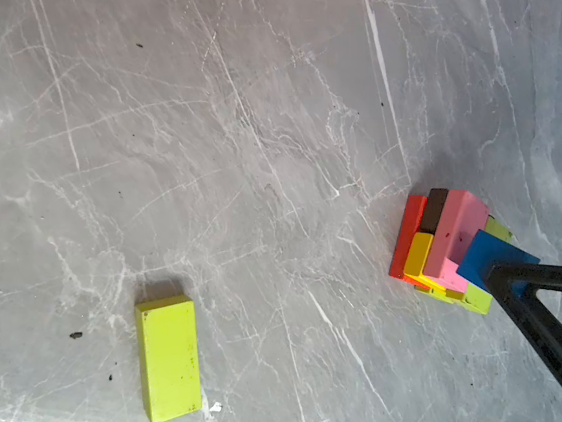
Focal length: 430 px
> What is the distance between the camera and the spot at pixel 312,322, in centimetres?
30.3 cm
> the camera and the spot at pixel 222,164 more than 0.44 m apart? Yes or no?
no
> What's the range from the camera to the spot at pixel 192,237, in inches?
10.0 in
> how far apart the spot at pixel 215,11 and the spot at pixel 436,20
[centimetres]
18.6 cm
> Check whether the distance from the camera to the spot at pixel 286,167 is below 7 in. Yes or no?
no
